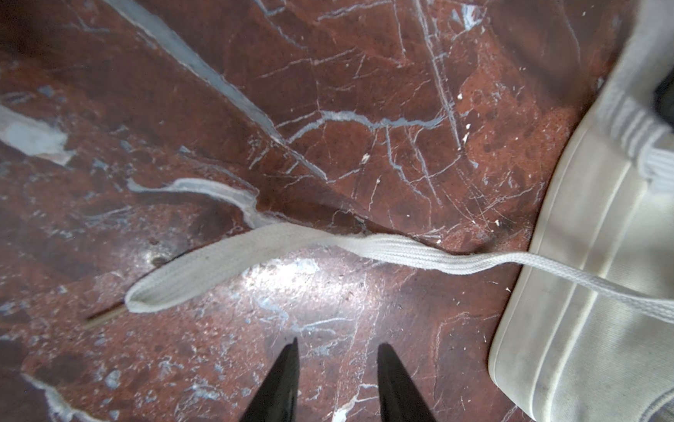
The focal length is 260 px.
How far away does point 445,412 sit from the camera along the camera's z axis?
0.676ft

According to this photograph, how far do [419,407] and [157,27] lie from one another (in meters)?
0.135

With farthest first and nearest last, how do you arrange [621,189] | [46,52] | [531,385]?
[531,385] > [621,189] > [46,52]

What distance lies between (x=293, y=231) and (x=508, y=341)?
0.173 m

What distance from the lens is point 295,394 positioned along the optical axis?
9.3 cm

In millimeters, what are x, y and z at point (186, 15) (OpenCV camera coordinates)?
(-52, -63, 91)

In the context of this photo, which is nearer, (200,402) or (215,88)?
(215,88)

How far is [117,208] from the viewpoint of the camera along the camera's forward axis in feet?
0.328

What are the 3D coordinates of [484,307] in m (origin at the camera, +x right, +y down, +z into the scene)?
(0.105, 0.064, 0.185)

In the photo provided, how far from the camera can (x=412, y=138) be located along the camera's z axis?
0.429ft

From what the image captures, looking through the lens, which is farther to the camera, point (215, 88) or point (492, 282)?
point (492, 282)

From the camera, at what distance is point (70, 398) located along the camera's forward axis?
11.4 centimetres

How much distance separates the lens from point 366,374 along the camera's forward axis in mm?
167

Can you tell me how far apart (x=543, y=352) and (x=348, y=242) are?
14.6cm

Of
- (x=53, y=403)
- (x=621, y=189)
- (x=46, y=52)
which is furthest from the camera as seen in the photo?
(x=621, y=189)

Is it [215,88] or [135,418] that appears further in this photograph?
[135,418]

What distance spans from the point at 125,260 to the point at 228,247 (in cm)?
3.9

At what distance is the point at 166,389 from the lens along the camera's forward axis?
12.7cm

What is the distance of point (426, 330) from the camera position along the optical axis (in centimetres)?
17.4

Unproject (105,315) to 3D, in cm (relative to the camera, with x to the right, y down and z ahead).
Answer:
(-9.5, 4.0, 10.8)

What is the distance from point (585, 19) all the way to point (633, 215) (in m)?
0.104

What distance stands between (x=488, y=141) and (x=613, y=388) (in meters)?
0.142

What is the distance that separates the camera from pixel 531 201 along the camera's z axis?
6.73 inches
